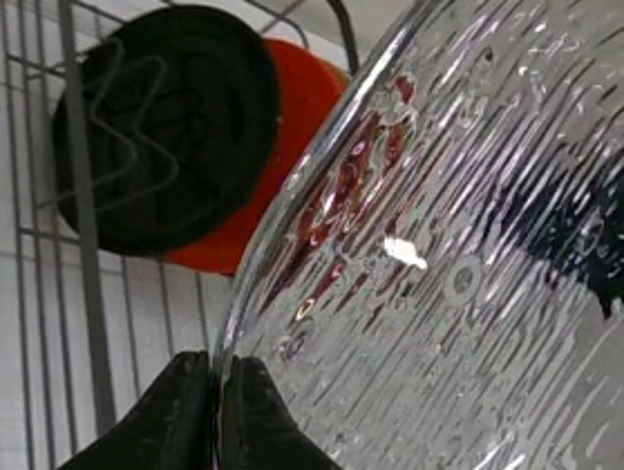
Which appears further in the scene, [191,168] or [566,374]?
[191,168]

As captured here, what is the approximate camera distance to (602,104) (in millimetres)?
196

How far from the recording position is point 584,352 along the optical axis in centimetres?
21.8

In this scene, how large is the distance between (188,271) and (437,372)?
39.1 centimetres

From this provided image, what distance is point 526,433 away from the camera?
21.4 centimetres

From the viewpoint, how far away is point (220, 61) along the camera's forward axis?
1.574 feet

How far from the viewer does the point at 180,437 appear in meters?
0.101

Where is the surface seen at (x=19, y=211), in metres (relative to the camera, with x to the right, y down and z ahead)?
(-0.165, -0.013, 0.483)

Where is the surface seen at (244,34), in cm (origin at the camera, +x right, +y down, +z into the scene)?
(-3.7, -10.8, 48.0)

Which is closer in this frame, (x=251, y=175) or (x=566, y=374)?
(x=566, y=374)

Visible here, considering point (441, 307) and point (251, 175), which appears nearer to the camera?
point (441, 307)

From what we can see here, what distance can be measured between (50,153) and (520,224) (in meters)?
0.380

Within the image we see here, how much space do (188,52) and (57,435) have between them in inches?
8.67

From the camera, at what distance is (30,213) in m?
0.489

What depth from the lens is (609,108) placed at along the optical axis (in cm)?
19.8

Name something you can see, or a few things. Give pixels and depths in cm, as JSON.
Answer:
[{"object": "black plate", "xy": [164, 128], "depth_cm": 47.9}, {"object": "orange plate", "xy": [298, 95], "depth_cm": 50.8}]

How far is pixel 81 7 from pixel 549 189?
1.497 ft

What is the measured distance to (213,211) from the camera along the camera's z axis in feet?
1.511
